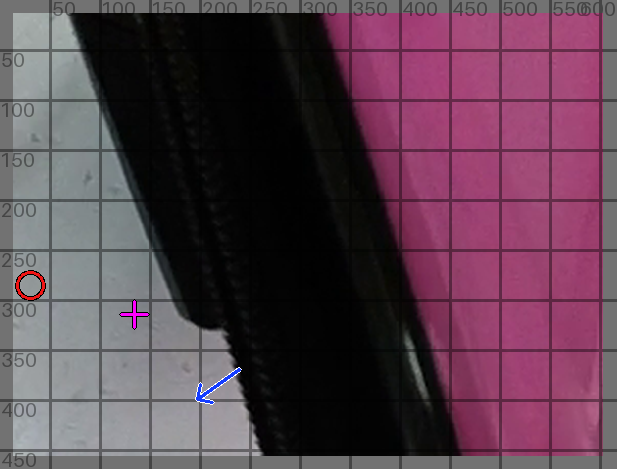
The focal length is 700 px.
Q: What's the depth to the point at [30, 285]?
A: 7.4 inches
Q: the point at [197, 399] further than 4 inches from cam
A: yes
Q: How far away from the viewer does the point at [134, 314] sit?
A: 7.7 inches
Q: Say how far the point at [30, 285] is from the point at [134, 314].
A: 1.2 inches
